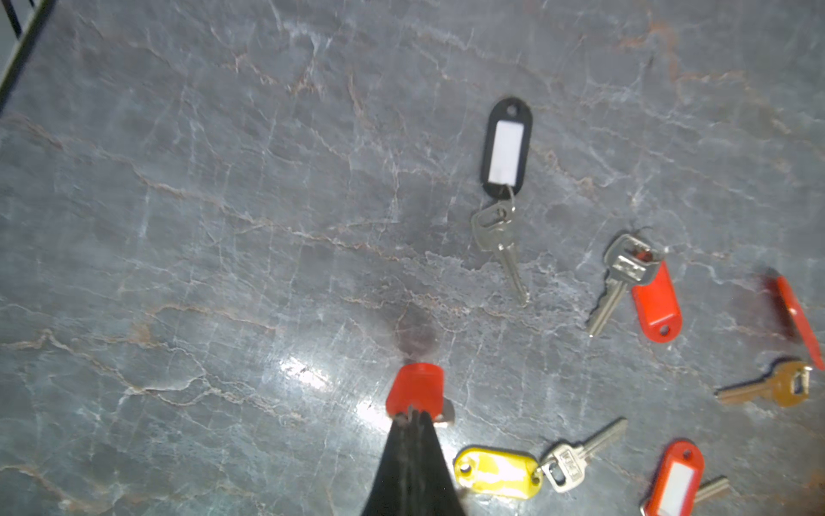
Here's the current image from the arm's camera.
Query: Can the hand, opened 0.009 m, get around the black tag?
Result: No
